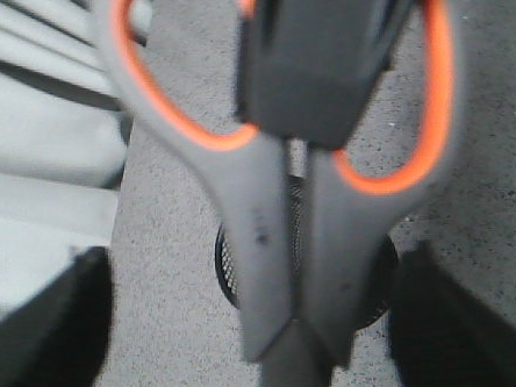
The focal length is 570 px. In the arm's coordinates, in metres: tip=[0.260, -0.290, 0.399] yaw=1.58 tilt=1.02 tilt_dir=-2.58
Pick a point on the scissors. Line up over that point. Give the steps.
Scissors: pixel (271, 220)
Spot straight below the gripper: (252, 289)
Gap right in the image ≈ 0.014 m
Gap up in the image ≈ 0.009 m
Image right, in the arm's axes = (cos(yaw), sin(yaw)) = (cos(1.58), sin(1.58)) = (-0.009, 1.000)
Image up, in the arm's axes = (-sin(yaw), cos(yaw)) = (-1.000, -0.009)
Move = gap right × image right + gap up × image up = 0.014 × (-0.009, 1.000) + 0.009 × (-1.000, -0.009) = (-0.009, 0.014) m
New position = tip + move = (0.260, -0.290) + (-0.009, 0.014) = (0.251, -0.276) m
Distance to move = √((-0.009)² + 0.014²) = 0.017 m
Lined up before the move (within 0.02 m)? 0.017 < 0.02, so yes
